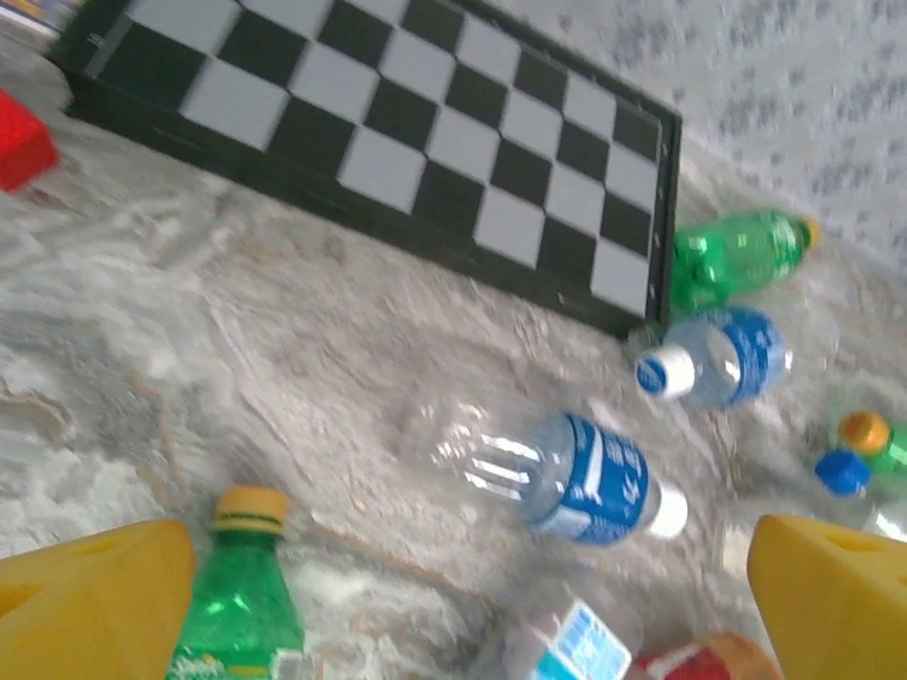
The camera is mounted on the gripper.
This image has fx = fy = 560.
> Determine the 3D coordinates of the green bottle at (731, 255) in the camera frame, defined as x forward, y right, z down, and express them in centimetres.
[37.7, 18.5, -5.8]
